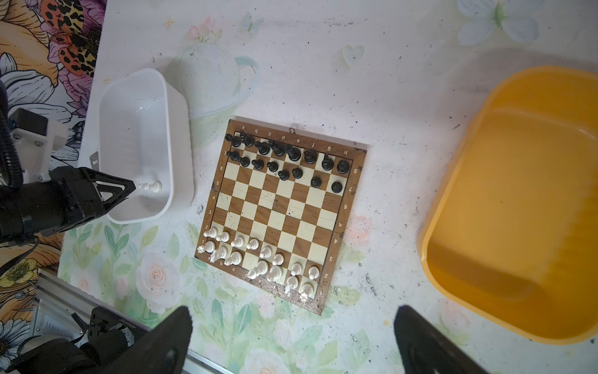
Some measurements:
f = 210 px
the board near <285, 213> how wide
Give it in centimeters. around 24 cm
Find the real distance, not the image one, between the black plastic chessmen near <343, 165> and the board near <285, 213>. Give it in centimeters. around 11 cm
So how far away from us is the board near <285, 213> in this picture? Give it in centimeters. around 33 cm
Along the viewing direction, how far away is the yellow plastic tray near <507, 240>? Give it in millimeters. around 264 mm
